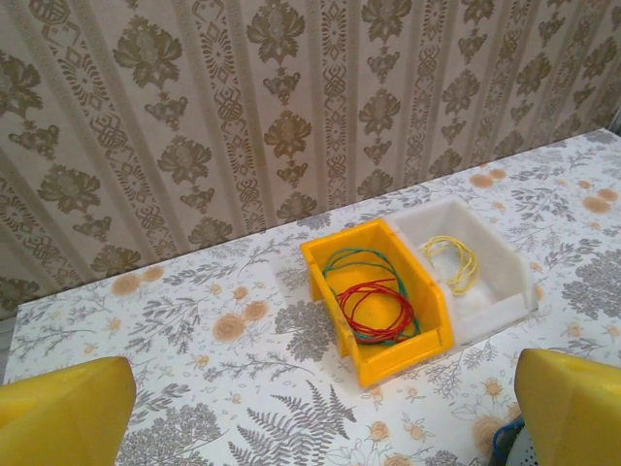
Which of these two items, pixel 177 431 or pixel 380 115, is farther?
pixel 380 115

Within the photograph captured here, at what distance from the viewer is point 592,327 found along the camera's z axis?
0.47 metres

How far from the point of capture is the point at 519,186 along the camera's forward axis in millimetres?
662

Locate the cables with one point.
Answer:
(378, 311)

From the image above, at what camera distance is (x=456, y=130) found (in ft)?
2.08

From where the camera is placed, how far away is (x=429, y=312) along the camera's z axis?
0.44m

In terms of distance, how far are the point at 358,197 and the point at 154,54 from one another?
37.6 centimetres

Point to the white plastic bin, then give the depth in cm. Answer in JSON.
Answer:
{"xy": [509, 291], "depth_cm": 47.9}

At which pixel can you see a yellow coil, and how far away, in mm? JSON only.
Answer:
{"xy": [456, 262], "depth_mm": 540}

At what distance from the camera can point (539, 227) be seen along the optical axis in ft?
1.94

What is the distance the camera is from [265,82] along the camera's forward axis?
463 millimetres

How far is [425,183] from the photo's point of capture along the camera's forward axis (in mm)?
683

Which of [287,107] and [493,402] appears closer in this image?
[493,402]

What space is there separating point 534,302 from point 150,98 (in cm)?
51.0

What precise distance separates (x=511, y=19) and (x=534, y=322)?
1.378 feet

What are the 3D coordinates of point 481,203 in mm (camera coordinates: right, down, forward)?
(284, -51, 637)

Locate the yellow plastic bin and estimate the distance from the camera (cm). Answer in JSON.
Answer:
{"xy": [398, 364], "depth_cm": 41.4}

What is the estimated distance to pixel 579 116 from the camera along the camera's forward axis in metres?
0.73

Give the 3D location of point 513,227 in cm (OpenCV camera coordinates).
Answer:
(31.6, -0.9, 59.4)

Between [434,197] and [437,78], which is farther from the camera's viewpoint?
[434,197]

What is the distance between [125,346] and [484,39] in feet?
2.12
